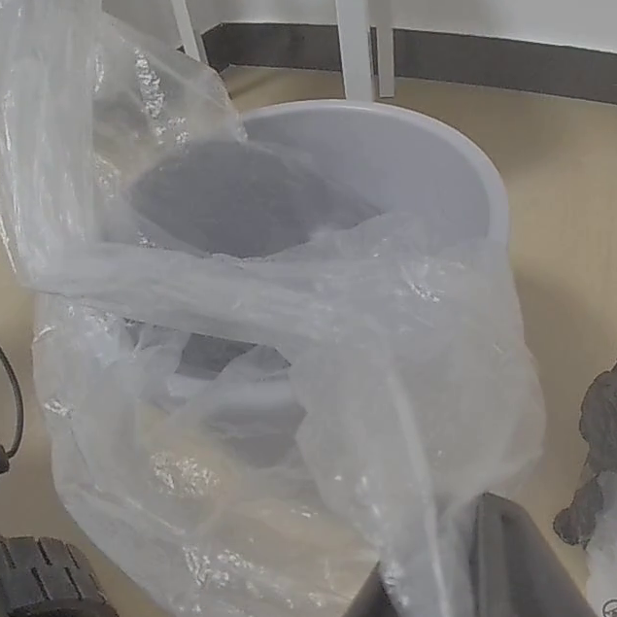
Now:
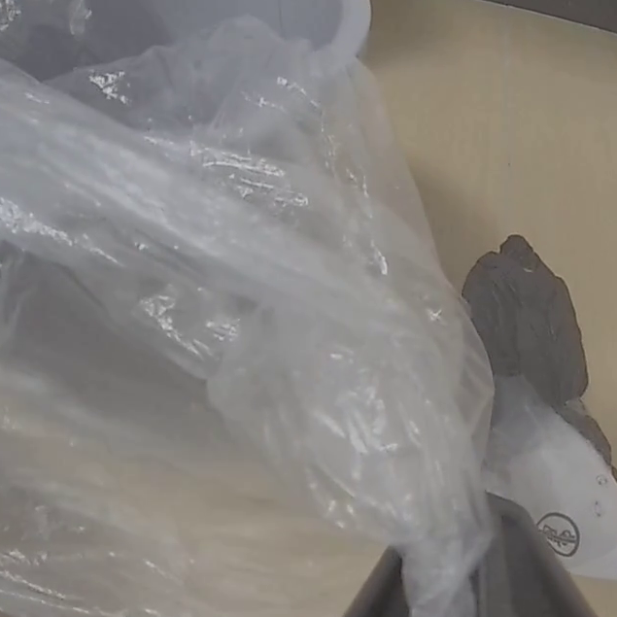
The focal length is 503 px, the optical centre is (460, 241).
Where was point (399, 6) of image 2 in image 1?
[527, 115]
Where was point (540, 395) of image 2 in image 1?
out of view
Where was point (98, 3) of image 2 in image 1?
[292, 172]
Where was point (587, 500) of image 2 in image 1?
out of view
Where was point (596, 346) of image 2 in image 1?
out of view
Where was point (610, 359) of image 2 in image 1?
out of view
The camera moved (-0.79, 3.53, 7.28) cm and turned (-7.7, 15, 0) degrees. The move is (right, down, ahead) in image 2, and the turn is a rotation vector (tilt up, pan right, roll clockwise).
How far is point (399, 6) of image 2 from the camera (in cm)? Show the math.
Match in image 1: (527, 115)
Lens distortion: too large to triangulate
Depth by eye ~ 70.8 cm
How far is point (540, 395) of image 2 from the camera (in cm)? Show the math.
Match in image 1: out of view, so can't triangulate
Depth by eye ~ 27.0 cm
